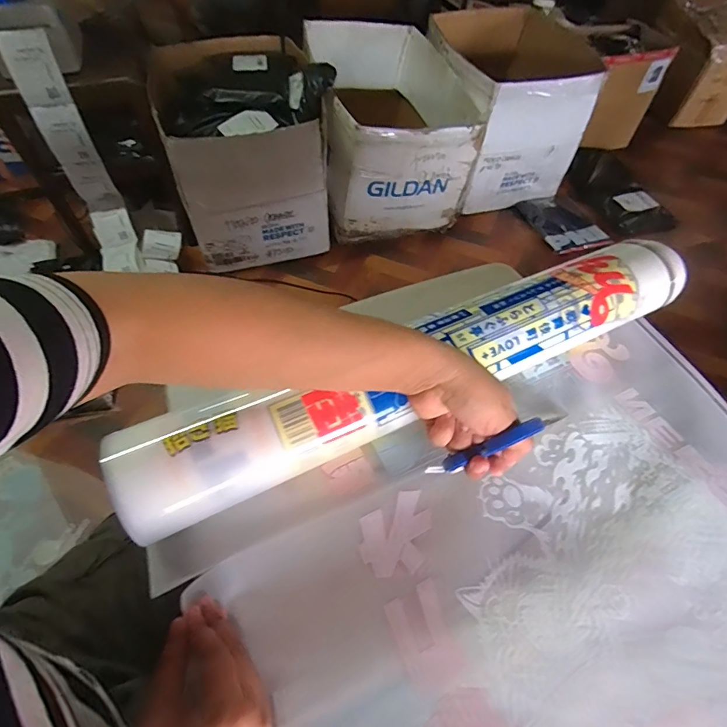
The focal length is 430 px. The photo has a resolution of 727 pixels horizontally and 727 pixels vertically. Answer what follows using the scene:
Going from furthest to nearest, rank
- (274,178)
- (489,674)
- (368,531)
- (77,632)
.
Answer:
(274,178) → (77,632) → (368,531) → (489,674)

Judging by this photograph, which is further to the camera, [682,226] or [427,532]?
[682,226]

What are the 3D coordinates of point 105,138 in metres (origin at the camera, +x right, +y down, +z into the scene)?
(-0.695, -0.605, 1.152)

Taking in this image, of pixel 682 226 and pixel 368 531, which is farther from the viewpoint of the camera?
pixel 682 226

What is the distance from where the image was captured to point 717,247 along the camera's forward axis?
146.0 cm

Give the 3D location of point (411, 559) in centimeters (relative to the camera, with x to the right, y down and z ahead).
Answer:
(4.2, 17.0, 37.2)

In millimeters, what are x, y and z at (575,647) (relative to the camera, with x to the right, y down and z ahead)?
(166, 222, 334)

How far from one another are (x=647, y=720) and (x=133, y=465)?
0.434 m

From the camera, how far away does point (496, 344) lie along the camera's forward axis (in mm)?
419

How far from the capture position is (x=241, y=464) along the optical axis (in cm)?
36.8

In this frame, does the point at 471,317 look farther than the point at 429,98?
No

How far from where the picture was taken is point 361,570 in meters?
0.369

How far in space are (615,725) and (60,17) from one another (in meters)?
1.433

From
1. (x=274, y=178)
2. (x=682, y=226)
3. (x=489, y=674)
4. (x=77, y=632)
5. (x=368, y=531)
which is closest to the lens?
(x=489, y=674)

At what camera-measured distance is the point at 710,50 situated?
5.488 ft

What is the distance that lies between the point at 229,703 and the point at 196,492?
5.94 inches

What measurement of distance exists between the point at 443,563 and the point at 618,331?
0.352 m

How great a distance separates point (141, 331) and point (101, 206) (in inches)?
50.55

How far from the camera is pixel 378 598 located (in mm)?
357

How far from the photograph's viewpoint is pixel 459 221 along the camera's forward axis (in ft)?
5.163

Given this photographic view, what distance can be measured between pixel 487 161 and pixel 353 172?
0.483 m

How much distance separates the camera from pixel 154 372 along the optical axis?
280 mm

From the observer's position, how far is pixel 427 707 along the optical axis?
1.035 ft
